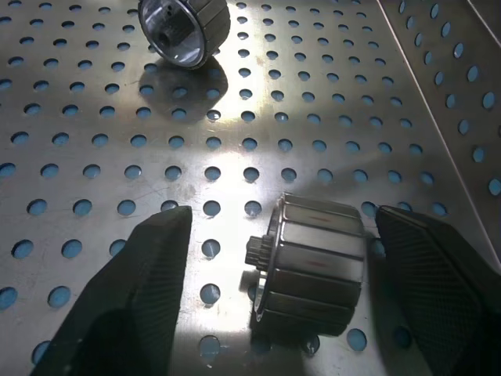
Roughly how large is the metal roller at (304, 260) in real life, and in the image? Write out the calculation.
True size ≈ 3.4 cm
Endpoints: (293, 326), (315, 201)
Size in pixels = √((315 − 293)² + (326 − 201)²) = 127 px
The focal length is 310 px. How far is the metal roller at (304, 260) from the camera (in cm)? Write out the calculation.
Distance = focal length × true size / size in pixels = 310 × 3.4 / 127 = 8.3 cm
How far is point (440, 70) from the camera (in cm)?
14.3
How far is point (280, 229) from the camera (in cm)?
8.0
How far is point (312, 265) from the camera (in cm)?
7.7
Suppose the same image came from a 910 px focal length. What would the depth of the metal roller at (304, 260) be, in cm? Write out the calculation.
Distance = focal length × true size / size in pixels = 910 × 3.4 / 127 = 24.4 cm
